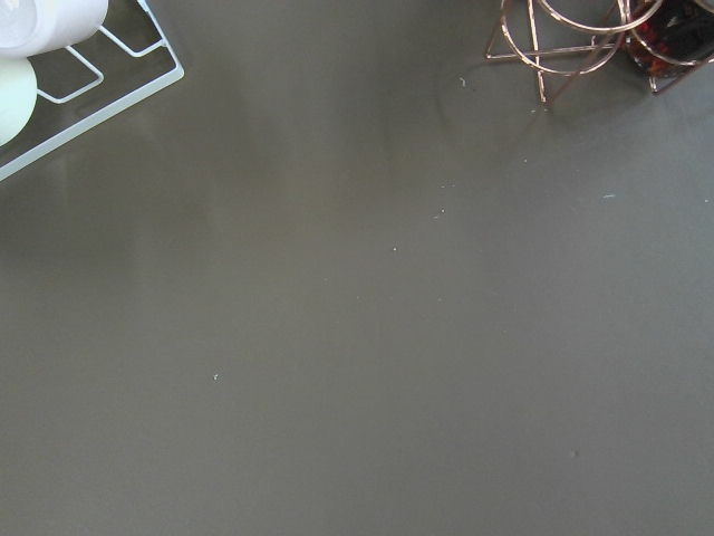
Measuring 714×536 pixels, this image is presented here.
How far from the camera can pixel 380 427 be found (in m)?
0.406

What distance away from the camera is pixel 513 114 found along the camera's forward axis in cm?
41.9

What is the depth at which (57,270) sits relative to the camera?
42.0 centimetres

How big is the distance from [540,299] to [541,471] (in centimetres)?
13.2

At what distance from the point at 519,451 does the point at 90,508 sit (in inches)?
13.32

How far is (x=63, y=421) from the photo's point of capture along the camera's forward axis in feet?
1.352

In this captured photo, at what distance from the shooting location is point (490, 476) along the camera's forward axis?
40.1cm

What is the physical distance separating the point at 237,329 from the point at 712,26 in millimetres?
394

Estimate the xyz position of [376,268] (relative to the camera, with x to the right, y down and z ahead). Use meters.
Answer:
(0.015, -0.002, 0.414)

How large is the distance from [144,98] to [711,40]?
423 millimetres

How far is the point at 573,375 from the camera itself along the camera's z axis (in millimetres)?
403

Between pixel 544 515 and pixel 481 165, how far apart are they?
276mm

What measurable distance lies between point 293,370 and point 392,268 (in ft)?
0.367

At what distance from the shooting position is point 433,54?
0.424m

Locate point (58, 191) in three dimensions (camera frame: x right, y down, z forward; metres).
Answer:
(-0.245, -0.065, 0.425)

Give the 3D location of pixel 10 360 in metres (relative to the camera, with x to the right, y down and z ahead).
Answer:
(-0.279, 0.072, 0.416)

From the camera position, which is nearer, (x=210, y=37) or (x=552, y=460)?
(x=552, y=460)

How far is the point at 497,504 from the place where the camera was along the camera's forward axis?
0.399m

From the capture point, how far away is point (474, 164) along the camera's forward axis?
41.7 cm
